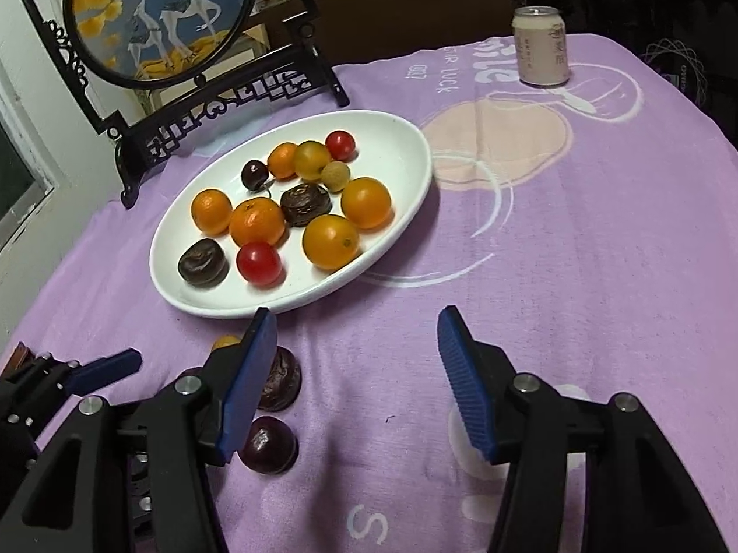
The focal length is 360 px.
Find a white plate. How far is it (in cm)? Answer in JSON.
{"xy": [394, 154], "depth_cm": 31.3}
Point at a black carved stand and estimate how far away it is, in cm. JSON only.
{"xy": [291, 70], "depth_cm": 50.6}
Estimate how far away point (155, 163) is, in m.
0.537
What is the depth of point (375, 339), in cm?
19.9
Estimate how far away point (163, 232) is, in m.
0.302
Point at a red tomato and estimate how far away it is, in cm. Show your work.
Position in the image: (259, 262)
Edge pixels: (242, 246), (276, 280)
Size in the image = sqrt((276 - 242)^2 + (280 - 246)^2) = 48 px
Real size: about 3.3 cm
Distance from the camera = focal length * real size / size in the image = 360 * 3.3 / 48 = 24.8 cm
